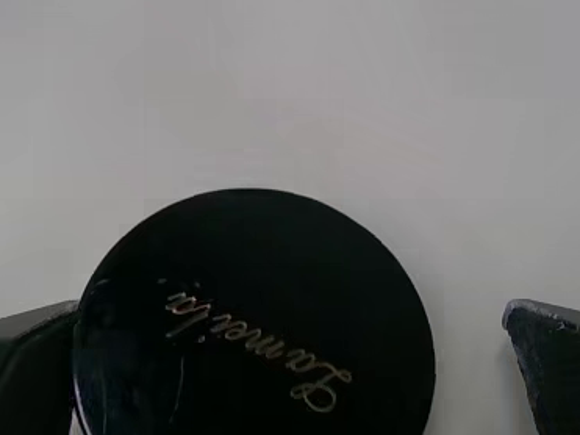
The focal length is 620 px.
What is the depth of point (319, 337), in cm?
8.6
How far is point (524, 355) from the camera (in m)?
0.095
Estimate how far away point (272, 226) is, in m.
0.092
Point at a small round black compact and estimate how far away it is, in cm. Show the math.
Pixel: (255, 352)
Opposite edges: (74, 366), (433, 366)
Size in the image = 433 - 74 = 359 px
Real size: about 5.0 cm
Distance = focal length * real size / size in the image = 620 * 5.0 / 359 = 8.6 cm
